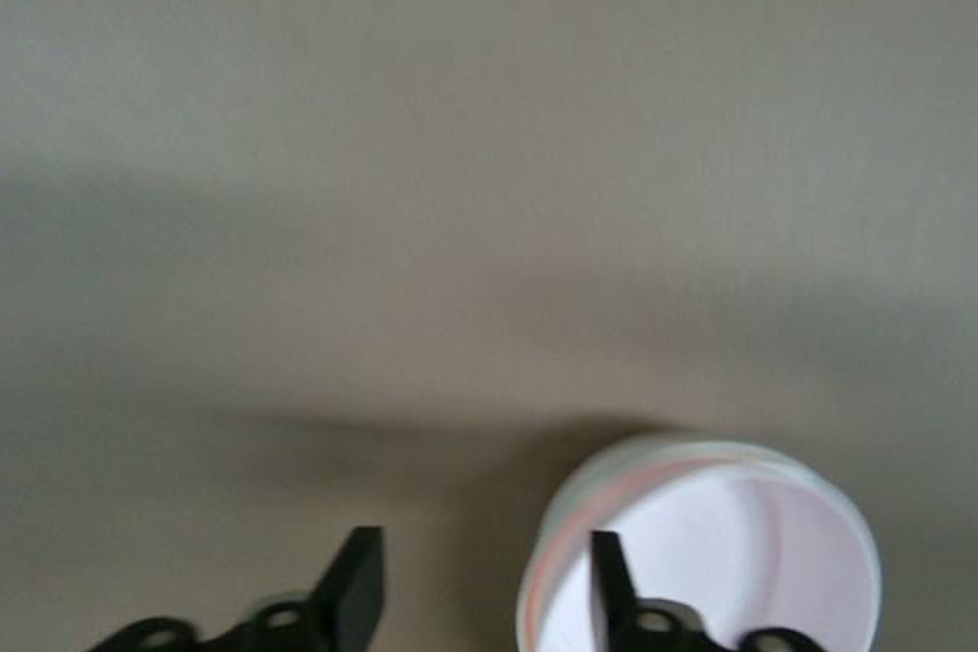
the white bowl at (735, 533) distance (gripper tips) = 98 millimeters.
